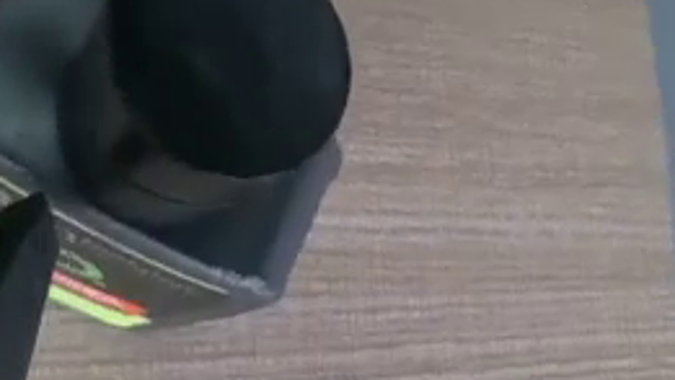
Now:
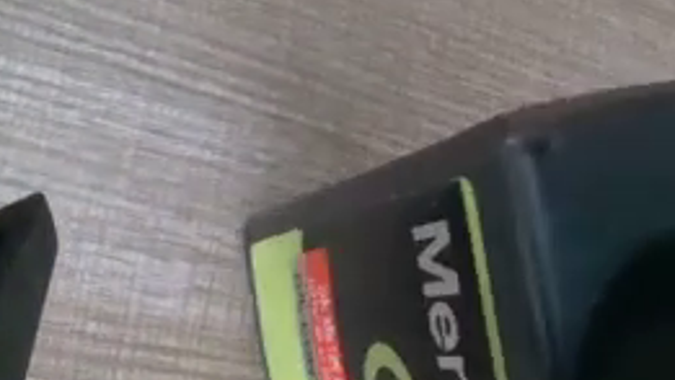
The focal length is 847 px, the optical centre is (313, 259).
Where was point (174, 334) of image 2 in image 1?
out of view
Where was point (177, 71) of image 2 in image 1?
out of view
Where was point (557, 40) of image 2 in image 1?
out of view
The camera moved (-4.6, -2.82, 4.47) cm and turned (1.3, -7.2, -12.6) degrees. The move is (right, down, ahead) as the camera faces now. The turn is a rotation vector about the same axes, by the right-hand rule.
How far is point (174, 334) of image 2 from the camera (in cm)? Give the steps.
In image 1: out of view, so can't triangulate
Estimated depth ~ 16.6 cm
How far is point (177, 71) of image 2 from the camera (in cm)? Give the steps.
In image 1: out of view, so can't triangulate
Estimated depth ~ 17.0 cm
